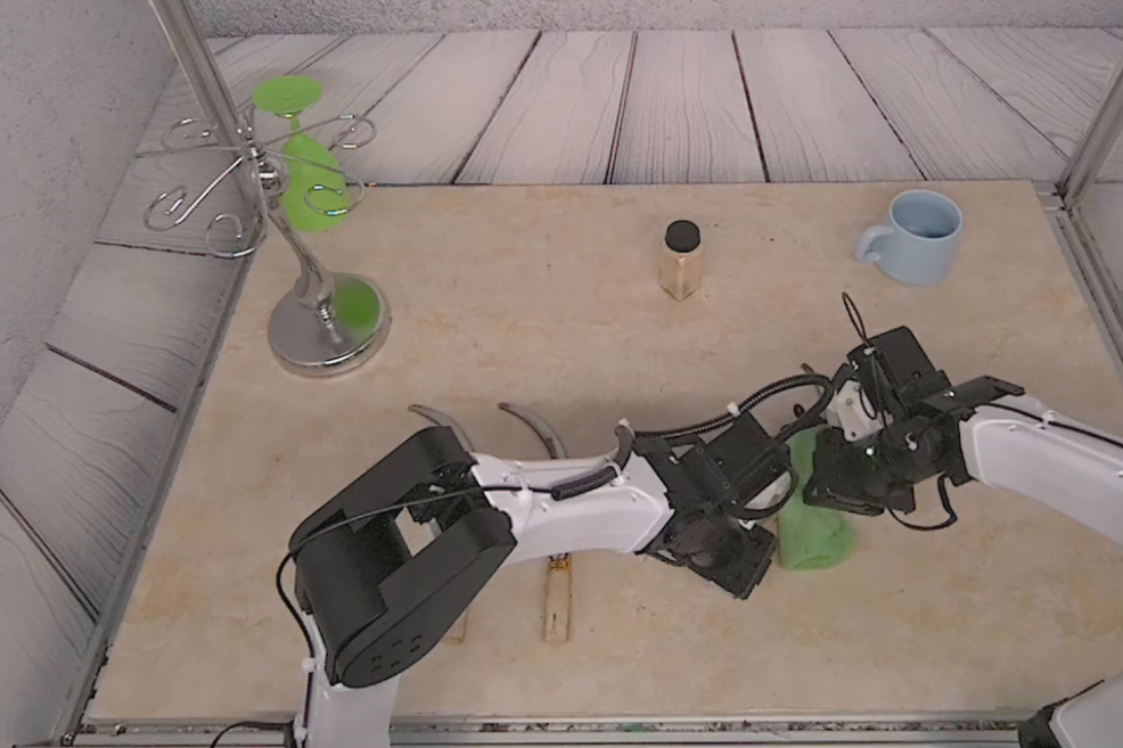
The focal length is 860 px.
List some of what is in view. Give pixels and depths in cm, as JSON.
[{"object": "small jar black lid", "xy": [680, 249], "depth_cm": 105.4}, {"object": "silver metal glass rack", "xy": [329, 326], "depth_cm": 107.6}]
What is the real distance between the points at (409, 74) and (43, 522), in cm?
64.3
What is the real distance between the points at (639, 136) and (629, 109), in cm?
4.6
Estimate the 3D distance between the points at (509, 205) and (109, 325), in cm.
51.9
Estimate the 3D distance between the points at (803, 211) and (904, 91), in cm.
20.9
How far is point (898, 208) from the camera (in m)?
1.110
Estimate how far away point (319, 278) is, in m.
0.994
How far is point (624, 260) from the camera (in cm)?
115.7
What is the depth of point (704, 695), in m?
0.808
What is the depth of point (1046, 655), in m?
0.831
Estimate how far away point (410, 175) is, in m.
1.269
